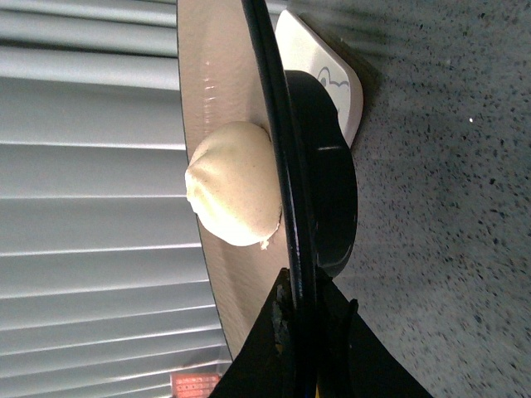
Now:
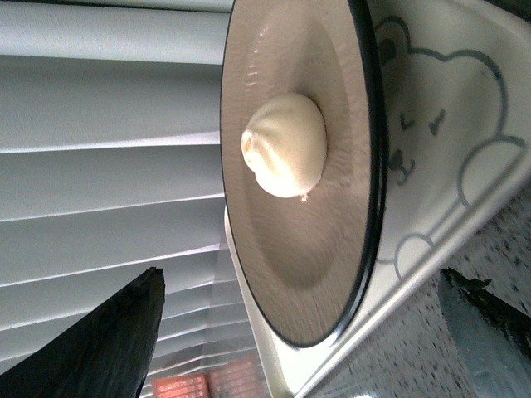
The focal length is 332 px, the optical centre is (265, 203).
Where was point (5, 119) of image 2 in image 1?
[112, 123]
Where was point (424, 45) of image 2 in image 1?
[333, 79]
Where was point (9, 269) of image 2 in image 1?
[86, 237]
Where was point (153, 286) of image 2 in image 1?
on the gripper
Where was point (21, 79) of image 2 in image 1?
[125, 99]
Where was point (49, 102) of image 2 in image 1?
[139, 114]
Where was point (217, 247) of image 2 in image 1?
hidden
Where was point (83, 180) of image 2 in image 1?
[149, 172]
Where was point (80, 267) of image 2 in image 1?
[134, 243]
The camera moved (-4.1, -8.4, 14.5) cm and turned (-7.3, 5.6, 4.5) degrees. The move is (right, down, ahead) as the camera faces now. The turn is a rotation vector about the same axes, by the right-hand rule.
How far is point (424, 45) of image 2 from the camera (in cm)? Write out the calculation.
In image 1: (333, 79)
Lens distortion: small
With the camera's turn undone = (333, 79) rotated by (7.3, -5.6, -4.5) degrees = (291, 26)
Disparity in x = 291 − 424 = -133 px
Pixels from centre = 291 − 265 = 26 px
Depth = (focal length × move right − pixels from centre × move ahead) ÷ disparity = (332 × (-4.1) − 26 × 14.5) ÷ (-133) = (-1361.2 − 377) ÷ (-133) = -1738.2 ÷ (-133) = 13.1 cm
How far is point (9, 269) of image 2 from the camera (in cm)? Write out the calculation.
In image 1: (86, 237)
Lens distortion: small
With the camera's turn undone = (86, 237) rotated by (7.3, -5.6, -4.5) degrees = (45, 211)
Disparity in y = 211 − 269 = -58 px
Pixels from centre = 211 − 203 = 8 px
Depth = (focal length × move down − pixels from centre × move ahead) ÷ disparity = (332 × (-8.4) − 8 × 14.5) ÷ (-58) = (-2788.8 − 116) ÷ (-58) = -2904.8 ÷ (-58) = 50.1 cm
